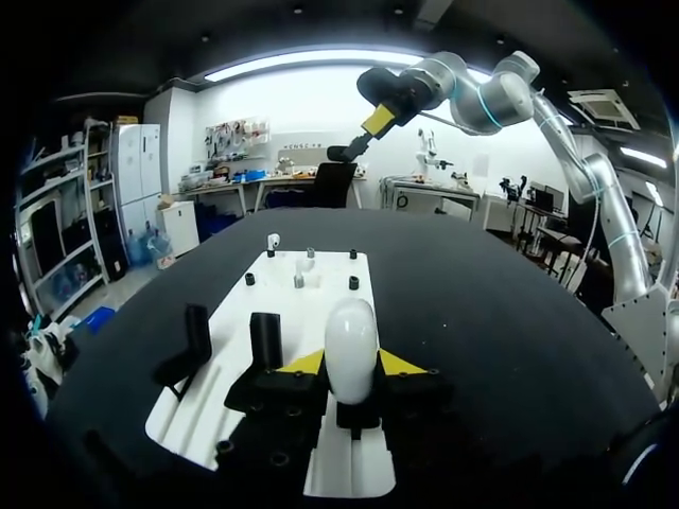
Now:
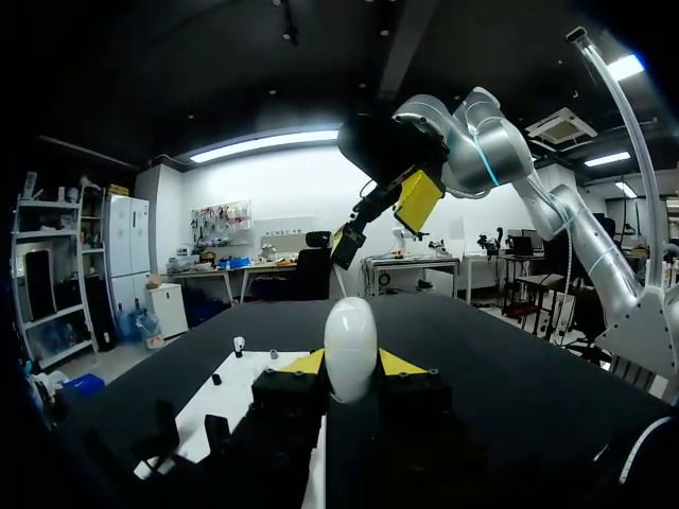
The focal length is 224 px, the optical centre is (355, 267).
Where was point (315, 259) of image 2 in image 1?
[335, 172]
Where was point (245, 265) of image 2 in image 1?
[261, 178]
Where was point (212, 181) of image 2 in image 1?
[229, 98]
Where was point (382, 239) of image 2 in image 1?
[405, 160]
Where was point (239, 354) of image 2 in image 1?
[271, 254]
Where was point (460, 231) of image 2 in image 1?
[485, 169]
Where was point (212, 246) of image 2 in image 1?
[227, 161]
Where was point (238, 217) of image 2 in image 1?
[255, 131]
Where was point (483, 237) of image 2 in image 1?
[506, 180]
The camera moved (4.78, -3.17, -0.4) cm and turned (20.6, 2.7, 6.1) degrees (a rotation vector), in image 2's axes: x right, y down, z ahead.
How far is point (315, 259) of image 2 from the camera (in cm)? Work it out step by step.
Same point in image 1: (335, 172)
Lens distortion: small
Corrected for the turn = (335, 172) rotated by (-20.6, -2.7, -6.1) degrees = (321, 260)
Disparity in x = 321 - 315 = 6 px, too small to triangulate
Estimated depth ~ 203.9 cm
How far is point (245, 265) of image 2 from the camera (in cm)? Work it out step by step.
Same point in image 1: (261, 178)
Lens distortion: too large to triangulate
Estimated depth ~ 264.0 cm
